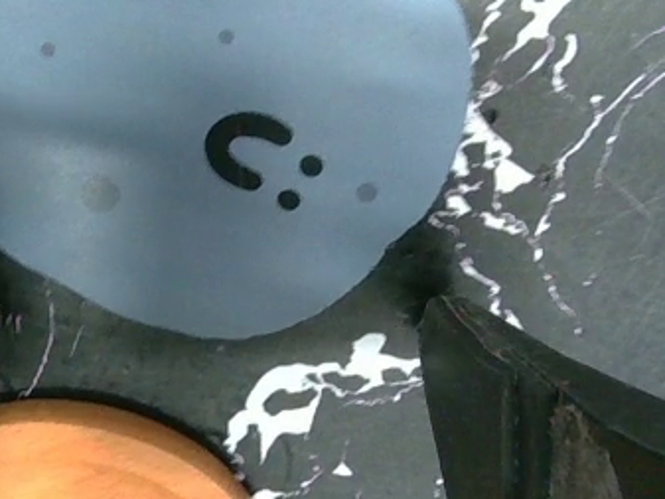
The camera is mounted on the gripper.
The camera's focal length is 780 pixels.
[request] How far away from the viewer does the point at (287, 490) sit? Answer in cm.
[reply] 17.6 centimeters
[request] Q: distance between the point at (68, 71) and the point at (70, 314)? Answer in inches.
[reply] 1.9 inches
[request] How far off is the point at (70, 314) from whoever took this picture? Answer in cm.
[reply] 14.9 centimeters
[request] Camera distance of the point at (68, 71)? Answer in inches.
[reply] 4.9 inches
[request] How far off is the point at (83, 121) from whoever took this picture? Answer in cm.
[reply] 12.9 centimeters
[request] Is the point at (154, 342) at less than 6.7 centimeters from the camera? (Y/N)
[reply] N
